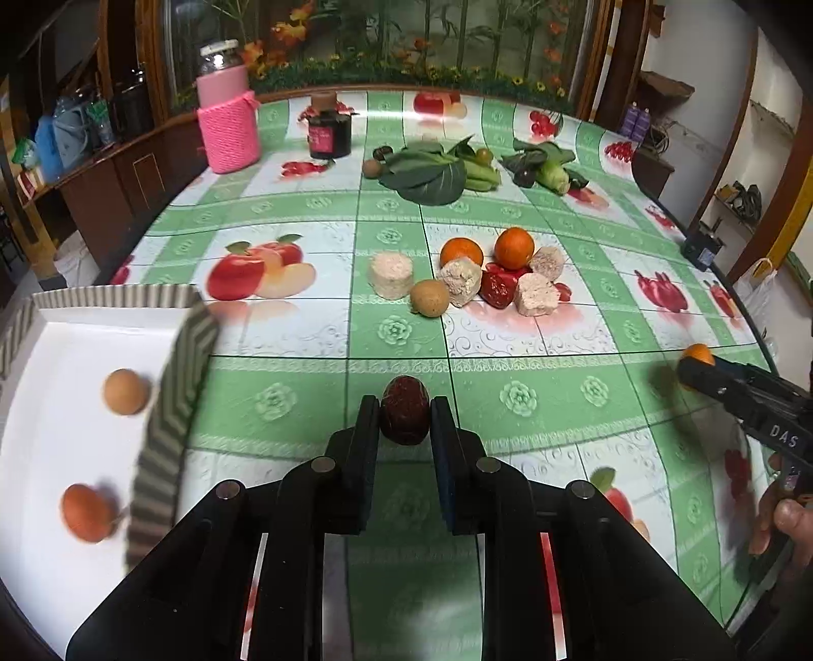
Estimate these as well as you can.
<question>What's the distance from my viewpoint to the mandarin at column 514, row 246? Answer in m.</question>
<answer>About 0.216 metres.</answer>
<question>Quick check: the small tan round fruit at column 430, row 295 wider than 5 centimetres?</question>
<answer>No.</answer>
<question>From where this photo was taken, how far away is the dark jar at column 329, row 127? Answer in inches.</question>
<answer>12.6 inches.</answer>
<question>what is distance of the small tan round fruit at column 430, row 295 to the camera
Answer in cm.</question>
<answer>The depth is 18.7 centimetres.</answer>
